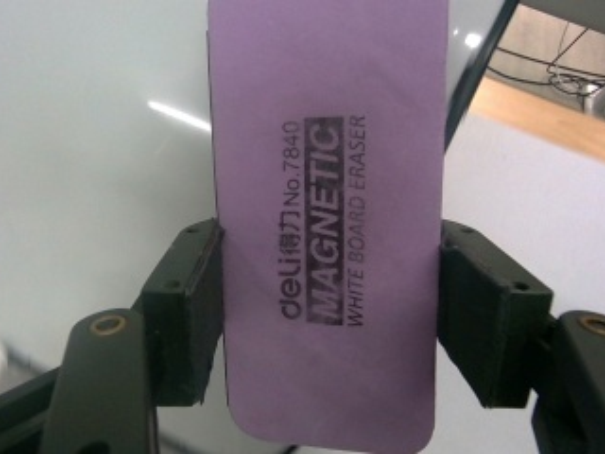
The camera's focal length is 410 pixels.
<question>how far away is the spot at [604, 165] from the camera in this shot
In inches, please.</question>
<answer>I'd estimate 12.5 inches.</answer>
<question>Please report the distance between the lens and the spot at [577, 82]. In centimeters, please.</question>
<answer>161.4 centimeters or so.</answer>
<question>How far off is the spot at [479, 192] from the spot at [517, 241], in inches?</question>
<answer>About 1.6 inches.</answer>
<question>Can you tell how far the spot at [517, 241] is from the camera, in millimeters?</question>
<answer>It's about 264 millimeters away.</answer>
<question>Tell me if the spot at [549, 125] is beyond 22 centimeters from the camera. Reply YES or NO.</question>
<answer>YES</answer>
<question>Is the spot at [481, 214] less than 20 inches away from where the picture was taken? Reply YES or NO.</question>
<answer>YES</answer>
